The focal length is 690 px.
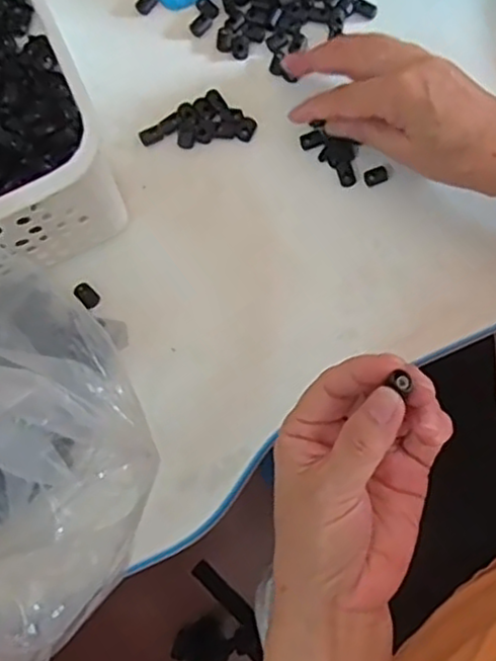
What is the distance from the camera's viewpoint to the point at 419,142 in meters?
0.39

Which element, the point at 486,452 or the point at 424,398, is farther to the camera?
the point at 486,452

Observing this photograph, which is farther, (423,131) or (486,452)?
(486,452)

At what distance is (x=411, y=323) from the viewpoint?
1.394 ft

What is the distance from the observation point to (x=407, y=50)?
1.319 feet

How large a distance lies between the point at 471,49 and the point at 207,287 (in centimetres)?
25.1

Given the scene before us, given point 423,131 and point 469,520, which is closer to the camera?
point 423,131

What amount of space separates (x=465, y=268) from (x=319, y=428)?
173 millimetres

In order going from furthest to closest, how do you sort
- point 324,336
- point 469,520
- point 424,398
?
point 469,520
point 324,336
point 424,398

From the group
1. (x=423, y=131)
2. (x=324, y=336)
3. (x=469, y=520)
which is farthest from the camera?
(x=469, y=520)

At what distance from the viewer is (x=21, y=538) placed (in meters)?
0.37

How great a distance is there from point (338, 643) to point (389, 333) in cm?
18.9

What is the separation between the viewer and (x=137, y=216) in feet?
1.51

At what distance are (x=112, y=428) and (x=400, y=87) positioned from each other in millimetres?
240

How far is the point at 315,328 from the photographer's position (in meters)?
0.43

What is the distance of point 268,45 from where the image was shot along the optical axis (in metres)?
0.48

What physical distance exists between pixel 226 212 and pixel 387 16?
18.2 centimetres

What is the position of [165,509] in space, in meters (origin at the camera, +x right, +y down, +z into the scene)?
(-0.047, 0.106, 0.417)

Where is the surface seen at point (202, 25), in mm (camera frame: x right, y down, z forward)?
(-29, -214, 492)

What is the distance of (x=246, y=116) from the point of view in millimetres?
467

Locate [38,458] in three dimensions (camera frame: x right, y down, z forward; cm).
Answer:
(-9.0, 5.6, 31.8)

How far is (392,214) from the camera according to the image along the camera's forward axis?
440mm

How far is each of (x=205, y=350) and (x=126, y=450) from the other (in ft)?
0.39
